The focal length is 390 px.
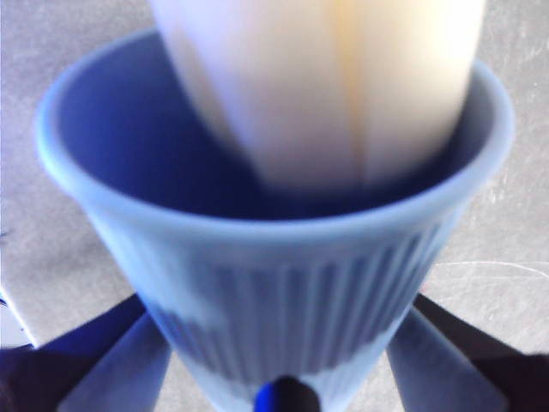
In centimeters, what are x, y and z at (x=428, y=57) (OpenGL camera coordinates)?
(4.4, 4.4, -11.6)

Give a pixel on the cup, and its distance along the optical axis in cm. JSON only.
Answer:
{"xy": [283, 284], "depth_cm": 5.3}

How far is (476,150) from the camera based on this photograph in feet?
0.23

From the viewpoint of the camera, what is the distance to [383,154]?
11.1 centimetres

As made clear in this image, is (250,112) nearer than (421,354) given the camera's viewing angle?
No

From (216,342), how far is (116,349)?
0.82 inches

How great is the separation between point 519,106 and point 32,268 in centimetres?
32.8

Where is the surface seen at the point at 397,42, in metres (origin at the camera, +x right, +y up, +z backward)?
(0.038, 0.053, -0.126)

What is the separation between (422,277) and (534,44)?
28.3 centimetres

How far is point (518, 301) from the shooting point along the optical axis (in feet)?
1.50

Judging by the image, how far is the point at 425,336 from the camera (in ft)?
0.29

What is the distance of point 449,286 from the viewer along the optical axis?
35.2 cm

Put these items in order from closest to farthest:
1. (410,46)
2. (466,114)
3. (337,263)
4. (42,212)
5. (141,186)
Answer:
(337,263)
(466,114)
(141,186)
(410,46)
(42,212)

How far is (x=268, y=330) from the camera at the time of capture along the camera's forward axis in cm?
6.2

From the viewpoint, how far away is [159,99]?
0.323ft

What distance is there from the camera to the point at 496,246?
0.37m

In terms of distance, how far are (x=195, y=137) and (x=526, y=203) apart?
361 mm

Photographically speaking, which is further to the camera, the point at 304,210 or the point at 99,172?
the point at 304,210
